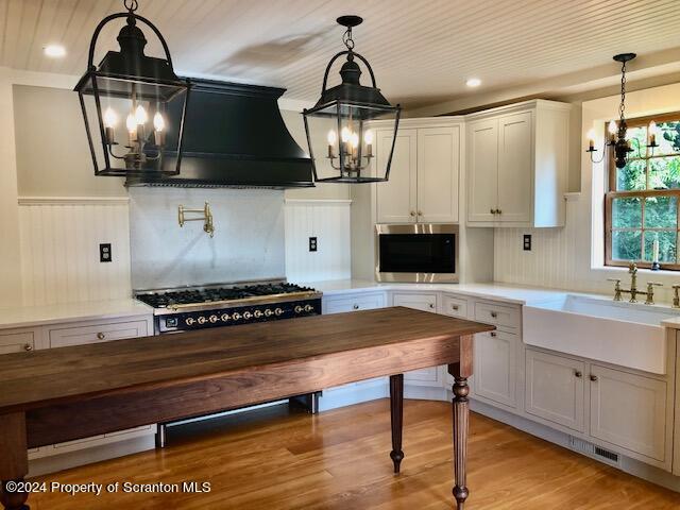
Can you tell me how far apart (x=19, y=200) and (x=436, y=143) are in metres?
3.12

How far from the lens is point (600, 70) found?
358cm

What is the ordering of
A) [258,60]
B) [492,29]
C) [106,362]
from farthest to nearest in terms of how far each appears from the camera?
[258,60], [492,29], [106,362]

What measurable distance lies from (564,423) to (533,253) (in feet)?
4.81

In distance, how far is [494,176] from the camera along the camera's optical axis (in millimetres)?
4242

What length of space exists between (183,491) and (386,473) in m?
1.15

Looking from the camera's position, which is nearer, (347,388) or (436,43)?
(436,43)

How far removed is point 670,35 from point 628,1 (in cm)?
67

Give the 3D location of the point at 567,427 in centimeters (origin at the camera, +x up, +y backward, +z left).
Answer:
(-107, -333, -141)

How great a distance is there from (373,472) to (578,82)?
2.93 m

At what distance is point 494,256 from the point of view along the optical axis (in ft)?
15.4

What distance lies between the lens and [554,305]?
380 cm

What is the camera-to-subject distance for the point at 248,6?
2.51 m

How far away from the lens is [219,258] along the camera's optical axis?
427 centimetres

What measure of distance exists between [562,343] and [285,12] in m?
2.48

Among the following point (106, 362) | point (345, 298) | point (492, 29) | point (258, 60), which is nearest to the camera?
point (106, 362)

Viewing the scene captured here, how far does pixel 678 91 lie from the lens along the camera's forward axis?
11.0 feet

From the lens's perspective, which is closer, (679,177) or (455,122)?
(679,177)

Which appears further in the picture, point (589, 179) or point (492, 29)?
point (589, 179)

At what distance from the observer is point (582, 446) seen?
3354 mm

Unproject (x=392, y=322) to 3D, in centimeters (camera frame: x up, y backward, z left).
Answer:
(-34, -271, -27)

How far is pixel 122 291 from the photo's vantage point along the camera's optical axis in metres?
3.90

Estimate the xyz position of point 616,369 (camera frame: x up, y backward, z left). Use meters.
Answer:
(-0.65, -3.04, -1.57)
